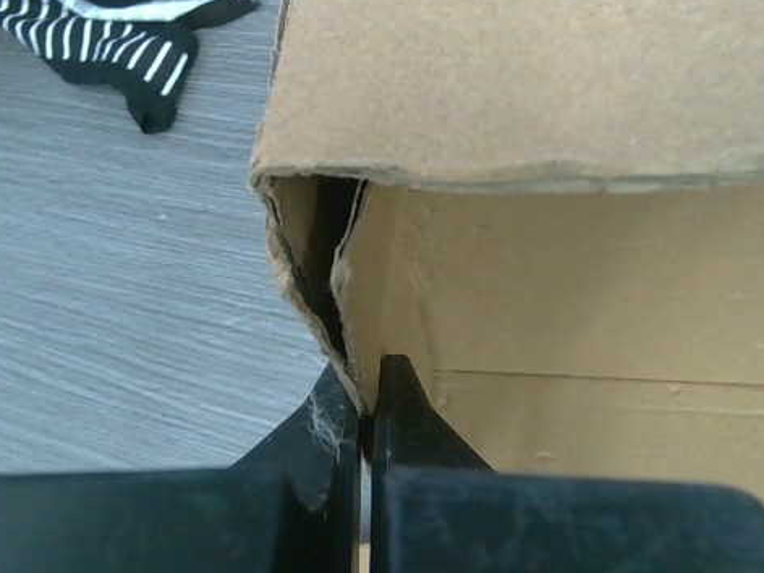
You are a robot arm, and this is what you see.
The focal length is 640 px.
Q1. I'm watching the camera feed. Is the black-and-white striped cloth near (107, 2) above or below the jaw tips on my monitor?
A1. above

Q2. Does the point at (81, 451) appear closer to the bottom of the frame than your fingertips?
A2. yes

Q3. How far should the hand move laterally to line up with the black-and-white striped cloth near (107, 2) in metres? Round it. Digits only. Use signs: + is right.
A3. -0.13

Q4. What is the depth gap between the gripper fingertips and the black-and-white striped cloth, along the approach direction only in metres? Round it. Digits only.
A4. 0.22

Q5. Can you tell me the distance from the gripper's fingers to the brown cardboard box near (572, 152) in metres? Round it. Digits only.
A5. 0.09

